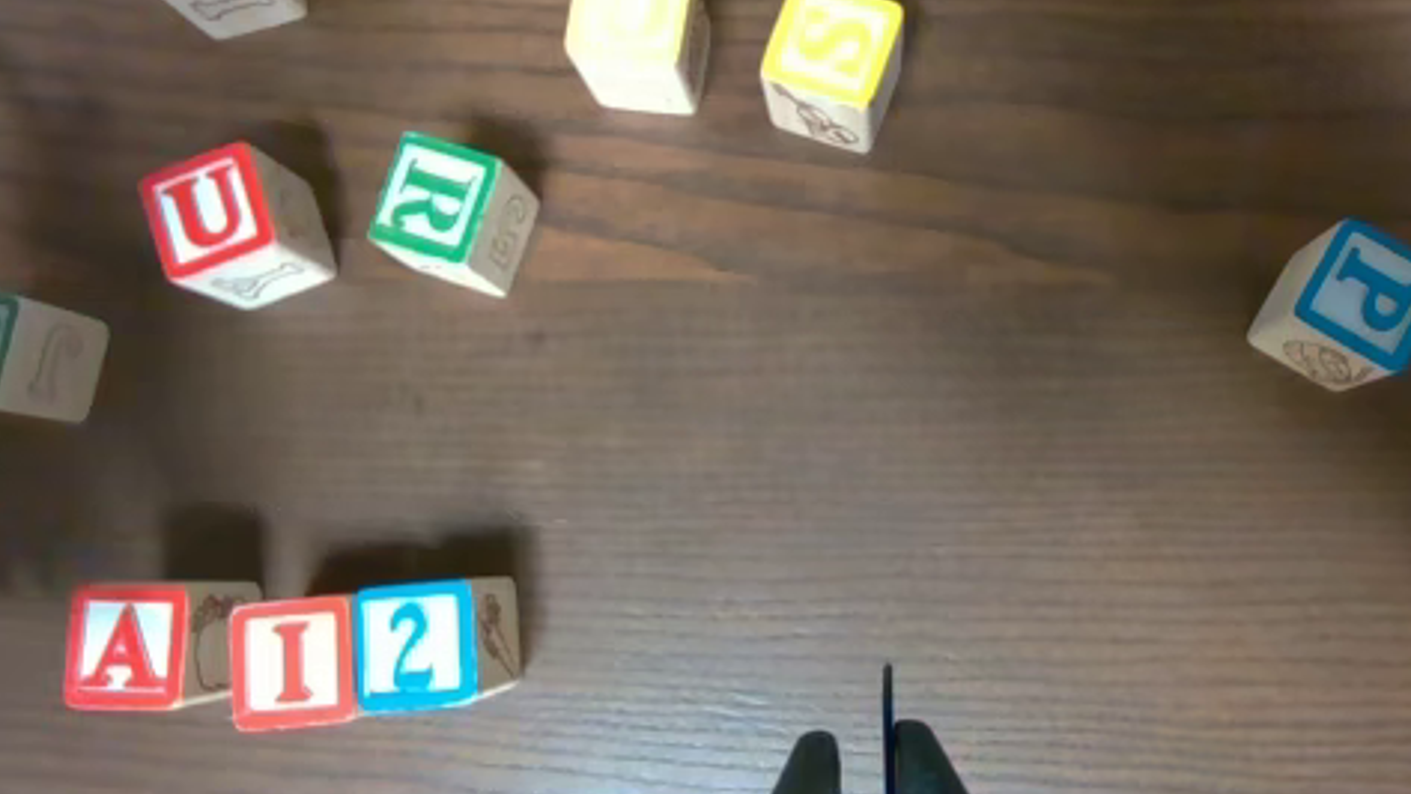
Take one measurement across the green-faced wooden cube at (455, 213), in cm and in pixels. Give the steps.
Physical size ≈ 3.8 cm
Edge pixels: (386, 190), (530, 238)
Size in the image = √((530 − 386)² + (238 − 190)²) = 152 px
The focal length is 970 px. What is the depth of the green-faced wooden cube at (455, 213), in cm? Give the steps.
Distance = focal length × physical size ÷ size in the image = 970 × 3.8 ÷ 152 = 24.2 cm
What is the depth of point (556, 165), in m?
0.277
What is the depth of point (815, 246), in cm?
27.2
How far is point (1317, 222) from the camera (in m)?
0.267
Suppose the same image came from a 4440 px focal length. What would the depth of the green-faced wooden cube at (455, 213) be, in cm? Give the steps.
Distance = focal length × physical size ÷ size in the image = 4440 × 3.8 ÷ 152 = 111.0 cm
